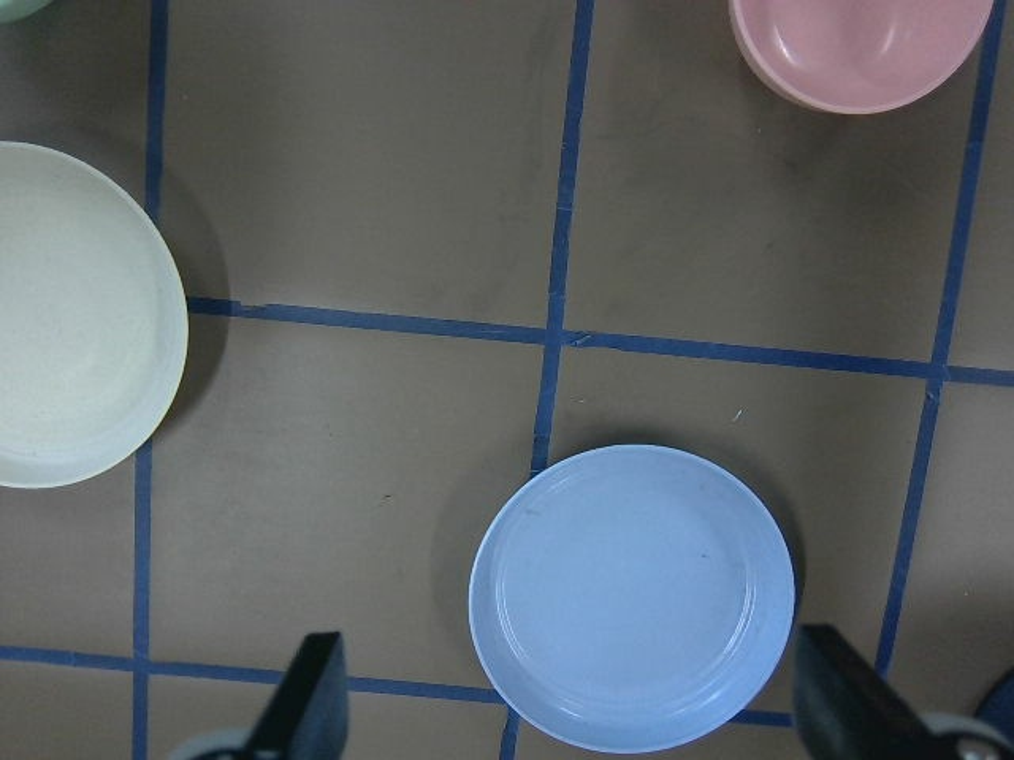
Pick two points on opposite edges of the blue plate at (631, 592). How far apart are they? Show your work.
Real size ≈ 20.0 cm
Edges: (487, 670), (775, 527)
Size in the image = √((775 − 487)² + (670 − 527)²) = 322 px
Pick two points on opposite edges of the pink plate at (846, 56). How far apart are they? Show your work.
Real size ≈ 11.7 cm
Edges: (745, 57), (965, 57)
Size in the image = 965 − 745 = 220 px
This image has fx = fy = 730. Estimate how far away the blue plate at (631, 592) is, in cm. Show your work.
Distance = focal length × real size / size in the image = 730 × 20.0 / 322 = 45.3 cm
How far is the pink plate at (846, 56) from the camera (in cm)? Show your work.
Distance = focal length × real size / size in the image = 730 × 11.7 / 220 = 38.8 cm
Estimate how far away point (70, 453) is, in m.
0.45
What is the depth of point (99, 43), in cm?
42.6
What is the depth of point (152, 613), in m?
0.48
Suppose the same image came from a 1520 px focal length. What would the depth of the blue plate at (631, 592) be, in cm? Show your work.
Distance = focal length × real size / size in the image = 1520 × 20.0 / 322 = 94.4 cm
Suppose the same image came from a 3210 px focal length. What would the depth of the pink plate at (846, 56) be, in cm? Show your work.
Distance = focal length × real size / size in the image = 3210 × 11.7 / 220 = 170.7 cm
